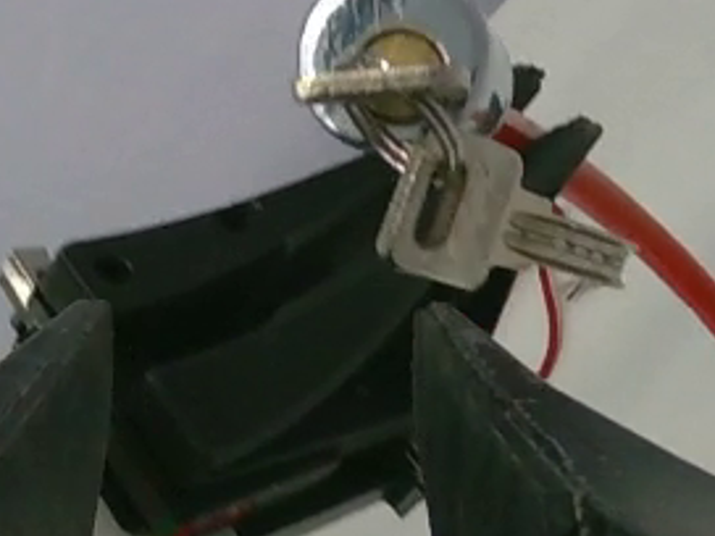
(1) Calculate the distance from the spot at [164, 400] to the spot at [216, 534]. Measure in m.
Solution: 0.030 meters
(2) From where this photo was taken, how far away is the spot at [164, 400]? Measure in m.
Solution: 0.190 meters
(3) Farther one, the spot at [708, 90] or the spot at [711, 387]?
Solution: The spot at [708, 90]
